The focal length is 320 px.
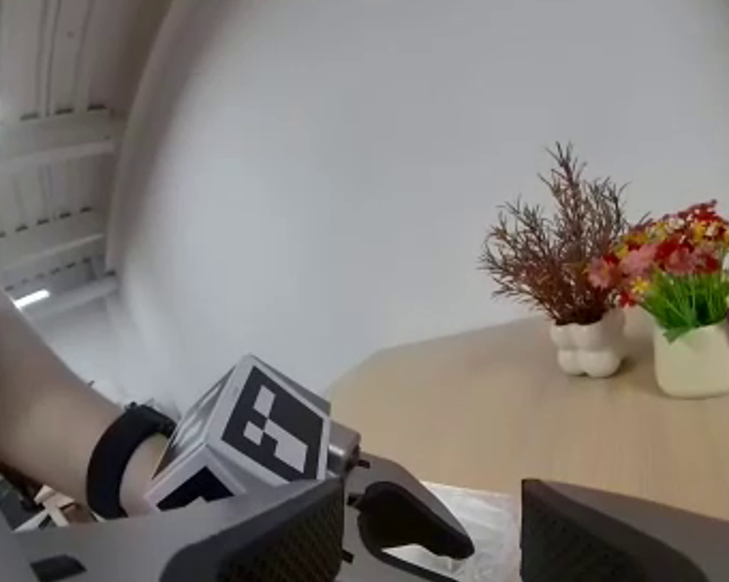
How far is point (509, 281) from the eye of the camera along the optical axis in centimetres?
42.3

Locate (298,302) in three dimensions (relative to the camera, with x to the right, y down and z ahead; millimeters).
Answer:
(-279, 48, 1367)

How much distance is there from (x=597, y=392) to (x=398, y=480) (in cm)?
28.9

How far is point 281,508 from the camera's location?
0.234ft

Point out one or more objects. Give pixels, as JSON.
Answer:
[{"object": "bag", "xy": [486, 525]}]

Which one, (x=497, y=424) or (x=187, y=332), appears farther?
(x=187, y=332)

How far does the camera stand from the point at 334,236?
1121 millimetres

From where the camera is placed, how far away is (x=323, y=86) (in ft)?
3.193

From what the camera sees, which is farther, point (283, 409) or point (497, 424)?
point (497, 424)

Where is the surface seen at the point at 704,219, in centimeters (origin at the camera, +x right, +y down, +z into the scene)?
(32.6, -8.0, 20.6)

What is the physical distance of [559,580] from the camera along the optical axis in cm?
5.3

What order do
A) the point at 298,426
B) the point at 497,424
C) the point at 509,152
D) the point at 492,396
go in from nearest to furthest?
1. the point at 298,426
2. the point at 497,424
3. the point at 492,396
4. the point at 509,152

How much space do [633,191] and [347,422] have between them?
0.776 metres

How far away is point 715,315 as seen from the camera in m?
0.198

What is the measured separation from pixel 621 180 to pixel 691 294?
0.473 meters

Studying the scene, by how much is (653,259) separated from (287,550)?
1.011 feet

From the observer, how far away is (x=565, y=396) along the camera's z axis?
1.152ft

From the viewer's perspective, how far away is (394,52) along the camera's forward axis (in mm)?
791
